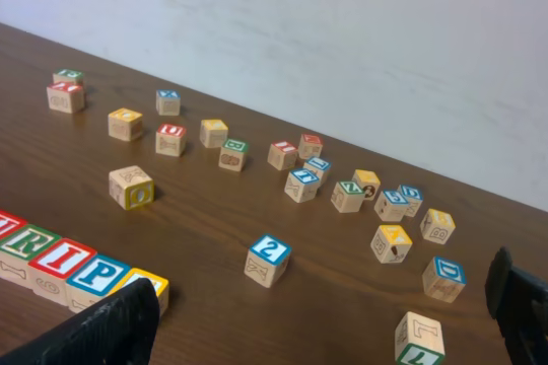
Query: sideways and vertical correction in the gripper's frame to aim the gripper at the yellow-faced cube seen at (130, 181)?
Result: Aligning the claw with the yellow-faced cube seen at (130, 181) in the gripper frame takes 18.2 cm to the left and 6.3 cm down.
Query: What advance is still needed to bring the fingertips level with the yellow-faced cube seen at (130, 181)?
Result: The yellow-faced cube seen at (130, 181) is 21.8 cm ahead.
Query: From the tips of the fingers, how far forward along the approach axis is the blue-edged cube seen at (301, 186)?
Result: Estimated 29.5 cm.
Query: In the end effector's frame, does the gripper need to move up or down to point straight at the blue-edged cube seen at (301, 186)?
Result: In the tool frame, pointing straight at the blue-edged cube seen at (301, 186) requires the gripper to move down.
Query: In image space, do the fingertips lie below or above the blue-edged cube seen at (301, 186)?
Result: The fingertips appear below the blue-edged cube seen at (301, 186) in the image.
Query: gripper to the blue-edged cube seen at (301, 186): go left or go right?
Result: I'm going with left.
